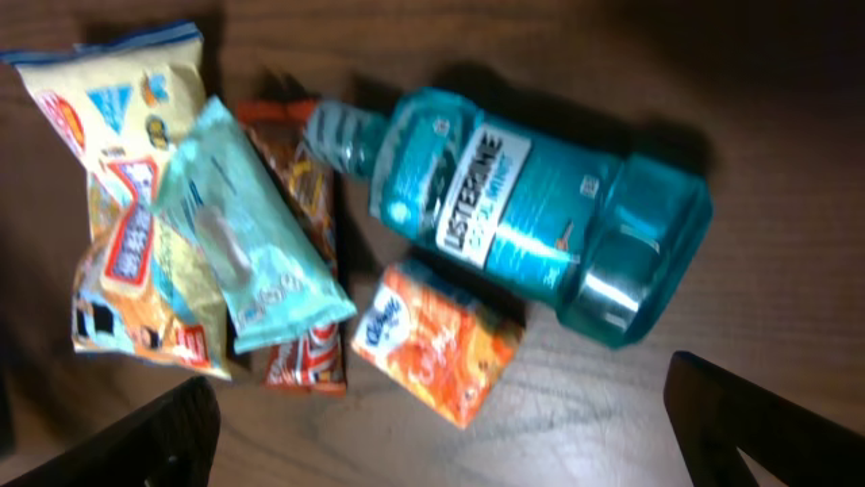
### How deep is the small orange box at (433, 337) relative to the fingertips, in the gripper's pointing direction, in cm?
Estimated 10 cm.

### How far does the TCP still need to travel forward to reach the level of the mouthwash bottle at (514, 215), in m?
Around 0.09 m to go.

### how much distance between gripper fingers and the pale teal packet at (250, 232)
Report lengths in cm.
Close to 16 cm.

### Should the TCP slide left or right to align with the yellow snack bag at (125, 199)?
I'd say left.

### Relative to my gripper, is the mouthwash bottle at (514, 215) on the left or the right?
Hmm, right.

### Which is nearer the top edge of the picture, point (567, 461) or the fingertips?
The fingertips are nearer the top of the picture than point (567, 461).

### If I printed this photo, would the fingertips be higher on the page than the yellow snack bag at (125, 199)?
No.

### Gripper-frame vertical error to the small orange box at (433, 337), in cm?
In the gripper frame, the vertical correction needed to align with the small orange box at (433, 337) is 6 cm down.

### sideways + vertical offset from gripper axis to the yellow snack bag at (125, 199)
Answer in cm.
It's 20 cm left and 2 cm down in the gripper's frame.

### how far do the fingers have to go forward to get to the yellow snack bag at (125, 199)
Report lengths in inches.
8 in or so.

